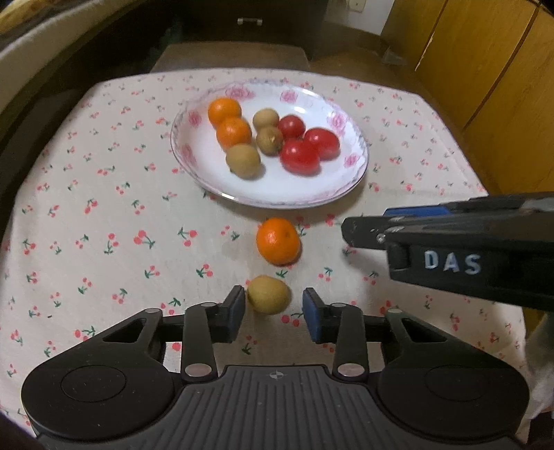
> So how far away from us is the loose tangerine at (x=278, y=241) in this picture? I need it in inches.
Roughly 7.2 inches from the viewpoint.
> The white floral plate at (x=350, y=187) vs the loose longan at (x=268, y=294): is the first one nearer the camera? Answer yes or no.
No.
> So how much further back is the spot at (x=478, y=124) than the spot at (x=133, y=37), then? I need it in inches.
My estimate is 7.6 inches.
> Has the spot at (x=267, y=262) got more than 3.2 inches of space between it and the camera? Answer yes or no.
Yes.
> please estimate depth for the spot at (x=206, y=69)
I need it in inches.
Somewhere near 12.7 inches.
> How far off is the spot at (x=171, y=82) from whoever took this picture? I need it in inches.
Estimated at 11.8 inches.
